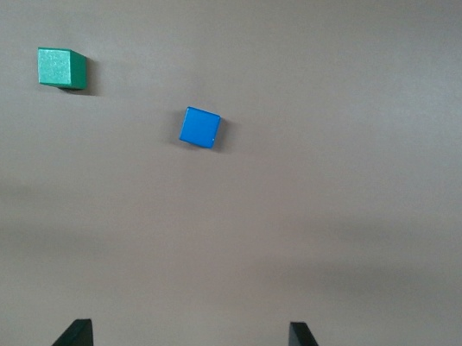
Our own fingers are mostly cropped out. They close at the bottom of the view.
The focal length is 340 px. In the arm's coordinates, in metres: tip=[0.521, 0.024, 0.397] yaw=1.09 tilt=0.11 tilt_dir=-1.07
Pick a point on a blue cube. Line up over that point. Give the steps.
Blue cube: at (199, 127)
Going straight down, the gripper lands at: (222, 194)
Offset right in the picture ≈ -0.030 m
Offset up in the picture ≈ 0.109 m
Picture right, in the arm's axes = (cos(yaw), sin(yaw)) = (cos(1.09), sin(1.09)) = (0.462, 0.887)
Picture up, in the arm's axes = (-sin(yaw), cos(yaw)) = (-0.887, 0.462)
Move = offset right × picture right + offset up × picture up = -0.030 × (0.462, 0.887) + 0.109 × (-0.887, 0.462) = (-0.111, 0.024) m
Goal = tip + move = (0.521, 0.024) + (-0.111, 0.024) = (0.410, 0.048) m
Length of the move = √((-0.111)² + 0.024²) = 0.114 m
Lined up already (within 0.02 m)? 0.114 ≥ 0.02, so no
